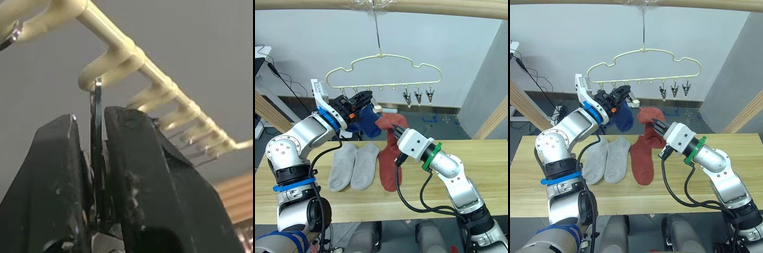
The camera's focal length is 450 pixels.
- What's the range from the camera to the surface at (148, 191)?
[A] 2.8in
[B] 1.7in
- A
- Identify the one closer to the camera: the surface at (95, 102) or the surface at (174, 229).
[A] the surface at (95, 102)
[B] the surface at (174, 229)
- B
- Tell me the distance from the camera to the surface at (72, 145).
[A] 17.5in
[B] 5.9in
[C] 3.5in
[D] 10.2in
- C
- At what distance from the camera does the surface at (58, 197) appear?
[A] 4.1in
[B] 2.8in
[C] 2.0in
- B
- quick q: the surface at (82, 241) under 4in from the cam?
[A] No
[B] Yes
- B
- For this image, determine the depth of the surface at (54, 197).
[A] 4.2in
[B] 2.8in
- B
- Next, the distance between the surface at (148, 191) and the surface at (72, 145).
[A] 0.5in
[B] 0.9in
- B
